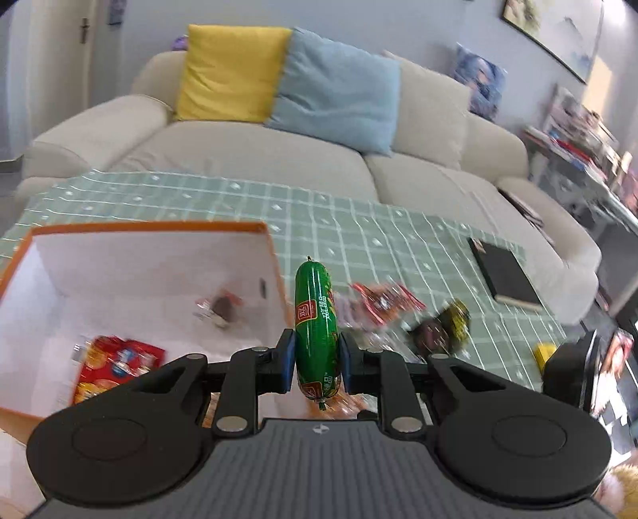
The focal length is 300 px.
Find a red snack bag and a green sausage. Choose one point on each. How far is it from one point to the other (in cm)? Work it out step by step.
Red snack bag: at (116, 365), depth ≈ 22.2 cm
Green sausage: at (315, 323), depth ≈ 13.6 cm
Offset across the image ≈ 20.2 cm
Depth offset = 22.2 - 13.6 = 8.6 cm
Total distance = √(offset across the image² + depth offset²) = √(20.2² + 8.6²) = 22.0 cm
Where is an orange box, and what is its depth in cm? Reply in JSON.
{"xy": [271, 258], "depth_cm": 27.9}
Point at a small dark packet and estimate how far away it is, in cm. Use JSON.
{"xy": [223, 306], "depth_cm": 32.0}
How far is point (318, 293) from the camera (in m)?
0.149
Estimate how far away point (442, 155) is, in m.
1.050
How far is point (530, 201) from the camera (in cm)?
103.6
